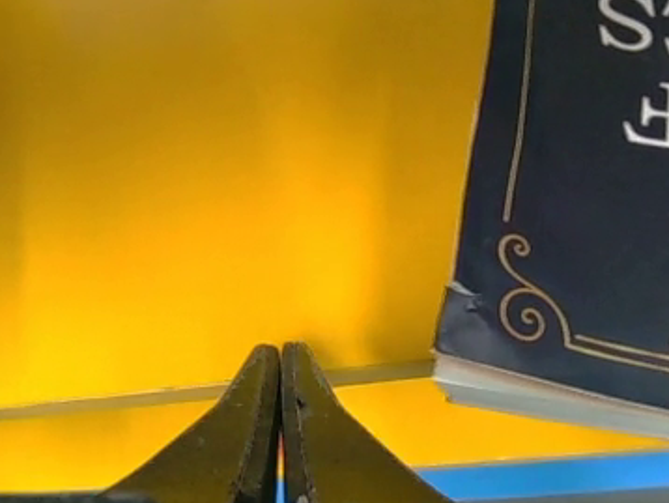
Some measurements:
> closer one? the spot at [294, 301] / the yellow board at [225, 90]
the spot at [294, 301]
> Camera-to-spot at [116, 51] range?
about 192 millimeters
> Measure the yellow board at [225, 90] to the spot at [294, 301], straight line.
about 59 millimeters
